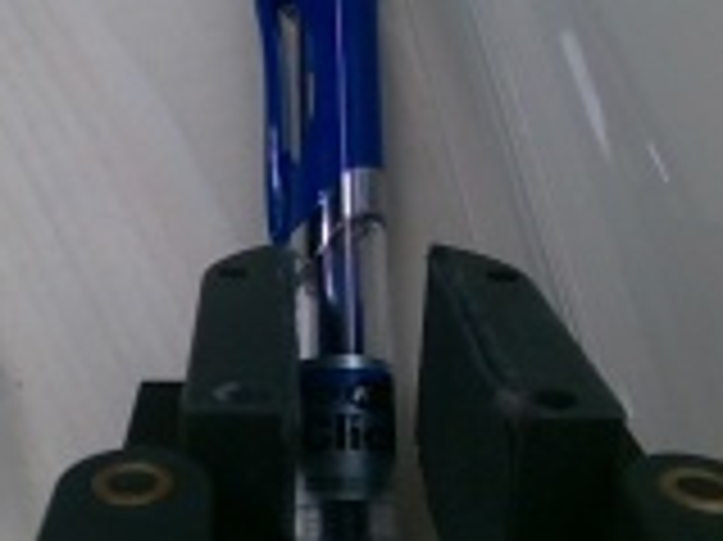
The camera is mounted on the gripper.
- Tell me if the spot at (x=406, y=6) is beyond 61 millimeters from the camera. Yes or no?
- Yes.
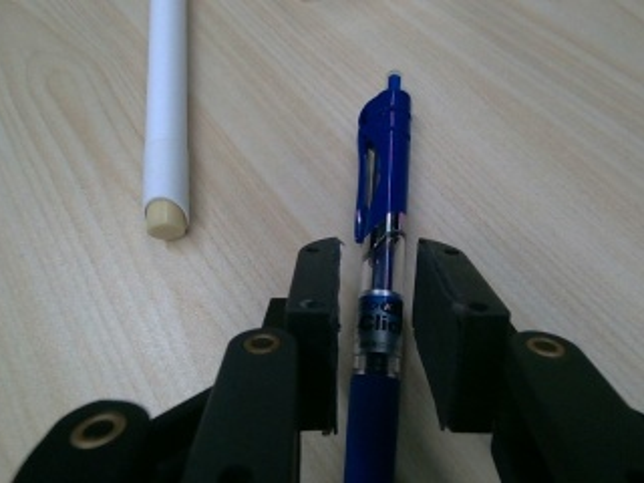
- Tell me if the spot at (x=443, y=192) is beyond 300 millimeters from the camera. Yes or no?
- No.
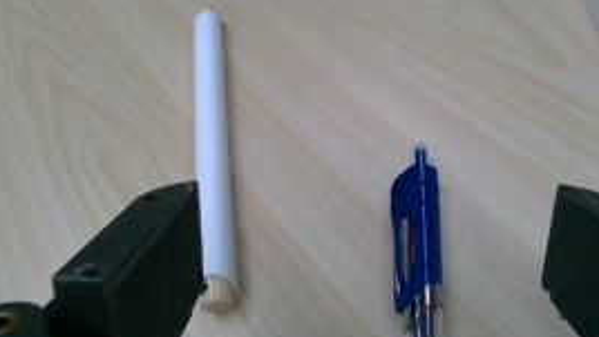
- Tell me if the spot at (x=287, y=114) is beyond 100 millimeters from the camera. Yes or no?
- Yes.
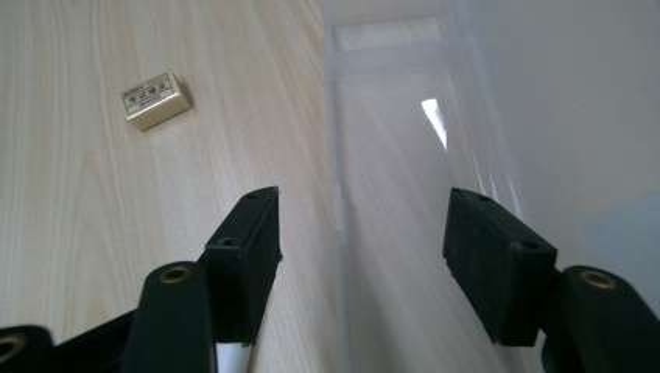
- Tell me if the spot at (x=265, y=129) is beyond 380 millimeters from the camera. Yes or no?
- No.
